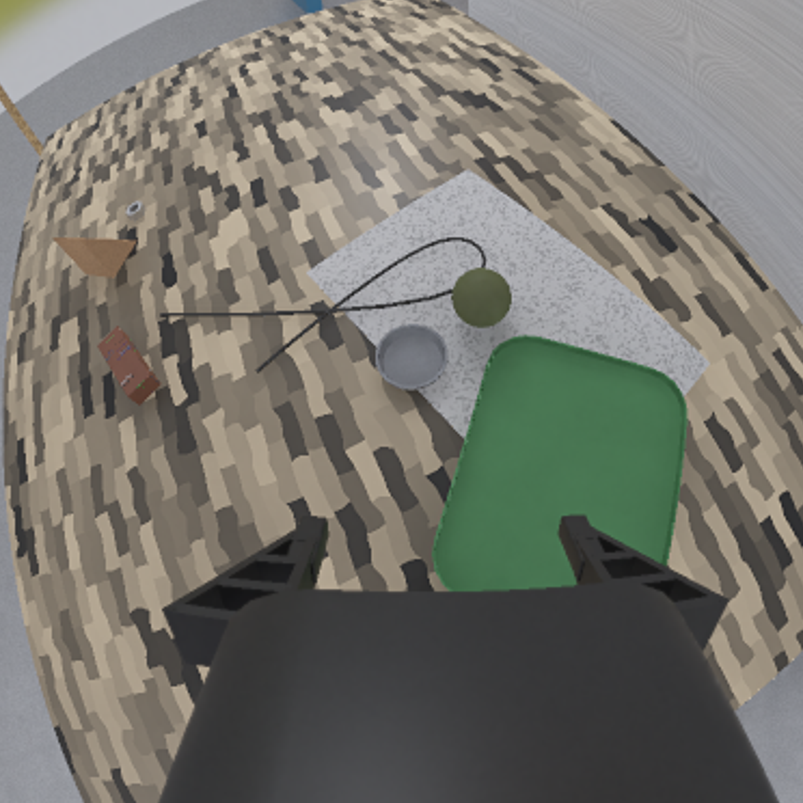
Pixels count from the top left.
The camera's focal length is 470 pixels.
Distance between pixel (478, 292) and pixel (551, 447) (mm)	151
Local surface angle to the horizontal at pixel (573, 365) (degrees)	1
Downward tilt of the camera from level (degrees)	67
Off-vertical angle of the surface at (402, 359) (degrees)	90
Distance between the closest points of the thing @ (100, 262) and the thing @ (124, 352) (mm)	112
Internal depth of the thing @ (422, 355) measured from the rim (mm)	10
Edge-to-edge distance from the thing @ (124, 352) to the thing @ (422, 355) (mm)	236
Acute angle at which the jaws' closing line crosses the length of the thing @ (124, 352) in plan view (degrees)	43
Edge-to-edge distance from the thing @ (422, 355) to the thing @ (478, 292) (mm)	25
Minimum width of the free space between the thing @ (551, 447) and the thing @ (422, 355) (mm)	35
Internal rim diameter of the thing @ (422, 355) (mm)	62
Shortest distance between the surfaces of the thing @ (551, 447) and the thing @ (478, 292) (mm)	18
